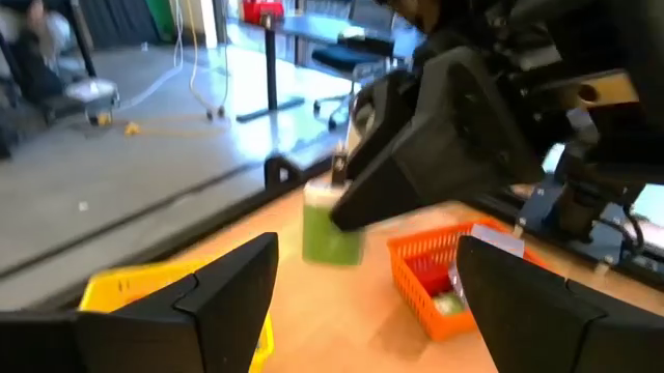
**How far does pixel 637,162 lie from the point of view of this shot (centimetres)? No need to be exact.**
Around 10 centimetres.

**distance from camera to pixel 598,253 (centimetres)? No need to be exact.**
Around 44 centimetres.

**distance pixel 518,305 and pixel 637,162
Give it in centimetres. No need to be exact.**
Around 6 centimetres.

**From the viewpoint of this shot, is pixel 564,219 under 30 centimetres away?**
No.

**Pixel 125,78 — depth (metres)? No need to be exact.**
Around 3.39 metres.

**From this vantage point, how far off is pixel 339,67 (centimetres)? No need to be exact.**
Around 257 centimetres.

